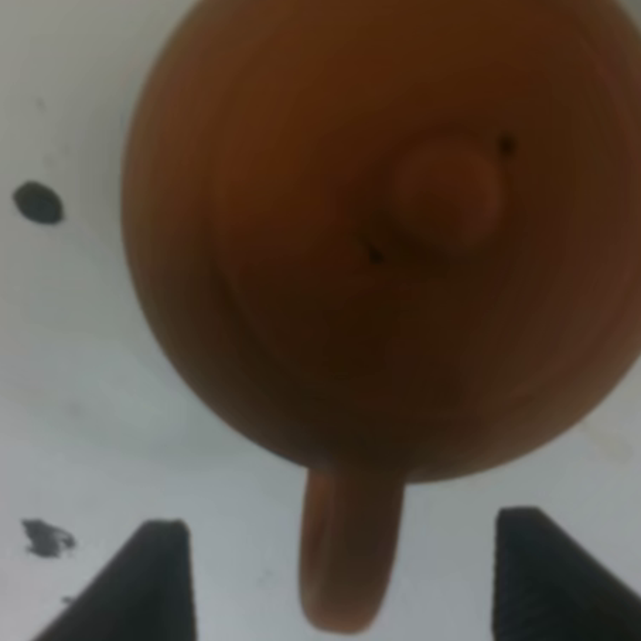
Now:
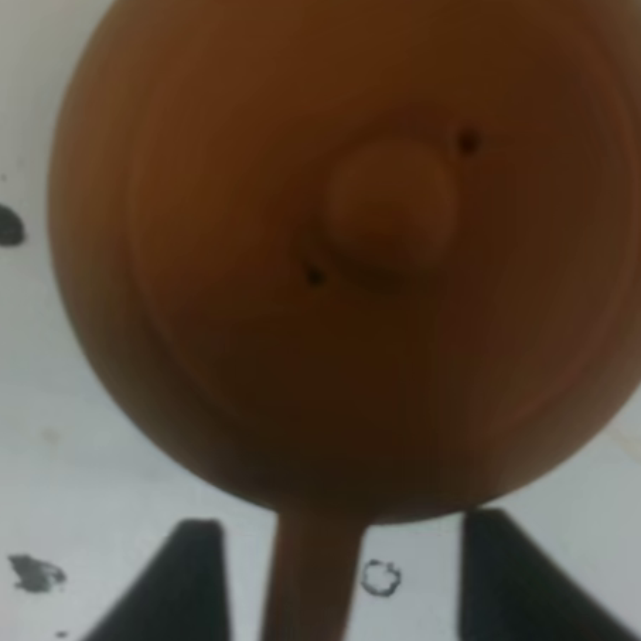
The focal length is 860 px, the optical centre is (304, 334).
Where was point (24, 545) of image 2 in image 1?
[37, 510]
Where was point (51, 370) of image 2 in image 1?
[77, 343]
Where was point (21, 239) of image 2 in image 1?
[61, 218]
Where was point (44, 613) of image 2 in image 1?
[50, 577]
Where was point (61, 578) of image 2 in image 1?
[71, 543]
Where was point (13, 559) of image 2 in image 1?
[26, 523]
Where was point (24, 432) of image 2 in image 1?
[46, 401]
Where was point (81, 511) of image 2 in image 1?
[94, 479]
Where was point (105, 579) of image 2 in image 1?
[111, 546]
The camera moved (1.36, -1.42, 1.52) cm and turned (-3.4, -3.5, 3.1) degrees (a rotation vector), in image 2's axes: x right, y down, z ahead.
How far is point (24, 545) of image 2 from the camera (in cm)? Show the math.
Match in image 1: (37, 510)
Lens distortion: small
Corrected for the turn = (37, 510) rotated by (3.4, 3.5, -3.1) degrees = (104, 467)
Shift in x = 104 - 24 = 80 px
Pixels from centre = 104 - 304 = -200 px
Depth = (focal length · move right - pixels from centre · move ahead) / shift = (860 · 1.36 - (-200) · 1.52) / 80 = (1169.6 - (-304)) / 80 = 1473.6 / 80 = 18.4 cm
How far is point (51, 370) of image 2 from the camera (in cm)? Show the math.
Match in image 1: (77, 343)
Lens distortion: small
Corrected for the turn = (77, 343) rotated by (3.4, 3.5, -3.1) degrees = (132, 303)
Shift in x = 132 - 51 = 81 px
Pixels from centre = 132 - 304 = -172 px
Depth = (focal length · move right - pixels from centre · move ahead) / shift = (860 · 1.36 - (-172) · 1.52) / 81 = (1169.6 - (-261.44)) / 81 = 1431.04 / 81 = 17.7 cm
